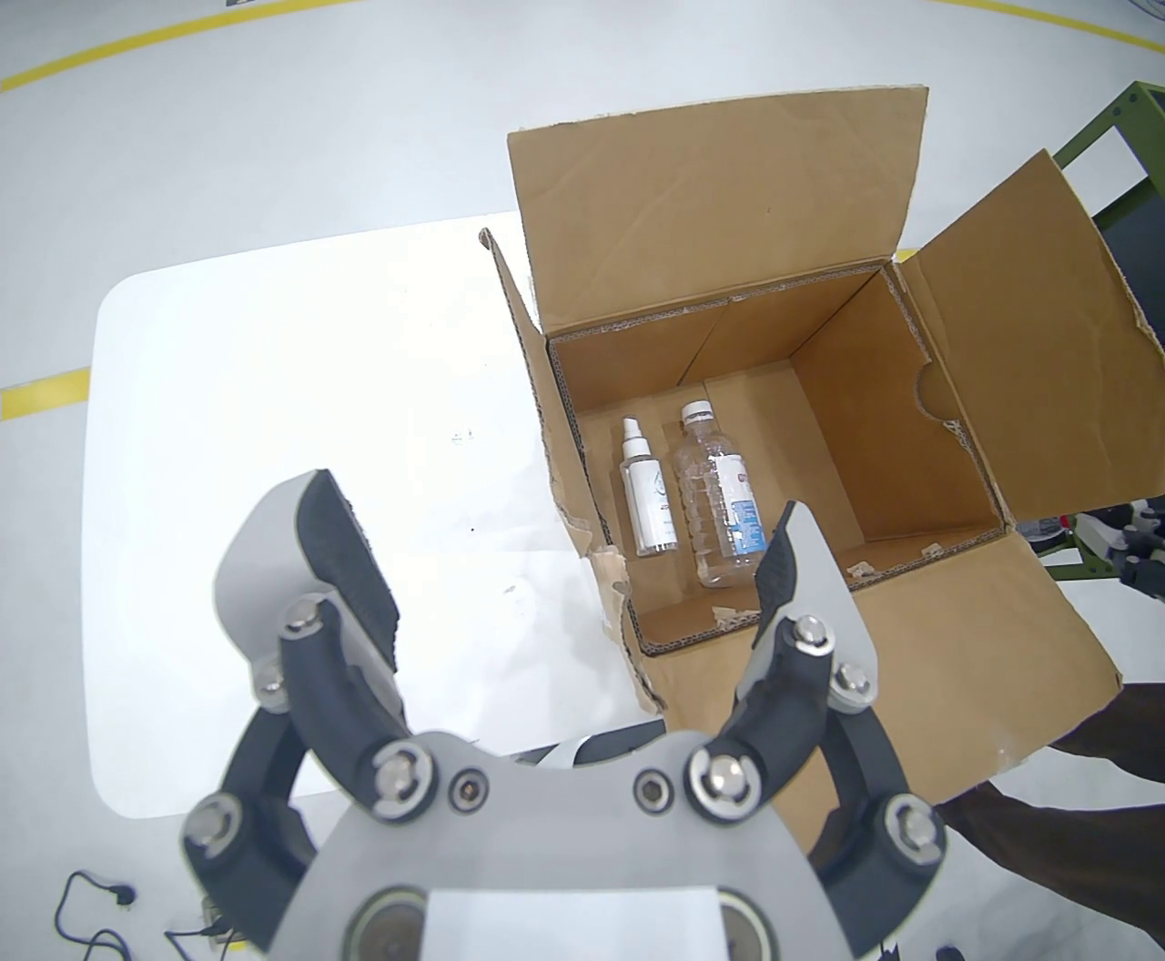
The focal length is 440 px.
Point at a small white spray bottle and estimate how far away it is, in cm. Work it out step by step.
Location: (648, 494)
Opposite edges: (631, 417), (658, 552)
Size in pixels = sqrt((658 - 631)^2 + (552 - 417)^2) = 138 px
Real size: about 13.7 cm
Distance from the camera = focal length * real size / size in pixels = 440 * 13.7 / 138 = 43.7 cm
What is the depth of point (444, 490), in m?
0.451
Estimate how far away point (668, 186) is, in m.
0.276
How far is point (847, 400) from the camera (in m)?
0.431
